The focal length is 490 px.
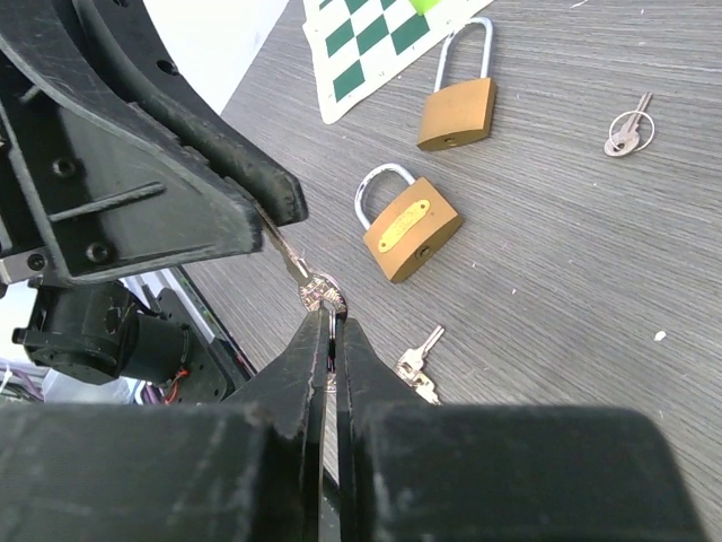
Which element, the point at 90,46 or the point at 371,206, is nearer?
the point at 90,46

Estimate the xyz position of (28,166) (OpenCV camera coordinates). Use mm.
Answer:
(-104, -33, 147)

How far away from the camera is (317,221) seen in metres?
0.443

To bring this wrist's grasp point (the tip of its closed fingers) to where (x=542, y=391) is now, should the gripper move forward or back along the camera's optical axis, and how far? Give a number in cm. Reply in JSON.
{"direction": "forward", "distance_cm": 12.1}

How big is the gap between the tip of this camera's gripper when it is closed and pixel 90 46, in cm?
12.6

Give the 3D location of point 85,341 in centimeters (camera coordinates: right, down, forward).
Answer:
(-22.3, 5.7, 38.4)

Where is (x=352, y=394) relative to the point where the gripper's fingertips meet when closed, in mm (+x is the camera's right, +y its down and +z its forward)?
(7, 4, -63)

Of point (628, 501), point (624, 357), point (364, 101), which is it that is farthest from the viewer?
point (364, 101)

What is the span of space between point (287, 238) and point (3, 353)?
0.251 meters

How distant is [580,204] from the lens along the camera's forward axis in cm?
29.3

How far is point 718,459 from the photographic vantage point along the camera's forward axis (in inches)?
8.45

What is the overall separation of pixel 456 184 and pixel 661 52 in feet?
0.470

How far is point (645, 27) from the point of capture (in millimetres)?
306

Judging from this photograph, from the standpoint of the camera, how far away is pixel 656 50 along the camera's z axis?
0.297 meters

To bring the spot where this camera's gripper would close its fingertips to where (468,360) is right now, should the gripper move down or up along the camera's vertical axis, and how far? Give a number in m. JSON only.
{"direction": "down", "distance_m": 0.038}

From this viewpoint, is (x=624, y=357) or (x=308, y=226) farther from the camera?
(x=308, y=226)

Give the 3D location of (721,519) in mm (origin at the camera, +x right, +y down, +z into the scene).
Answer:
(150, 104, 207)

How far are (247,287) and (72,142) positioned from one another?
328 mm

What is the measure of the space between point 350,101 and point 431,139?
0.456 ft

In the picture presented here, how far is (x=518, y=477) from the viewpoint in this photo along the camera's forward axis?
0.032 m

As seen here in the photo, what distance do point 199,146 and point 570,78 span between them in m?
0.275

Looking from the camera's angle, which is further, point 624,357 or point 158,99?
point 624,357

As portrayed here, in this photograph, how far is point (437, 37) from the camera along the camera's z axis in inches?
16.75

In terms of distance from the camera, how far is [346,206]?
0.425 m

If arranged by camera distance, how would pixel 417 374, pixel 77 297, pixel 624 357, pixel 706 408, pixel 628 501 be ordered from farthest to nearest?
pixel 77 297 > pixel 417 374 > pixel 624 357 > pixel 706 408 > pixel 628 501

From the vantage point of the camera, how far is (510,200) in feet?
1.064

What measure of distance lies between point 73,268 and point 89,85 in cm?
5.8
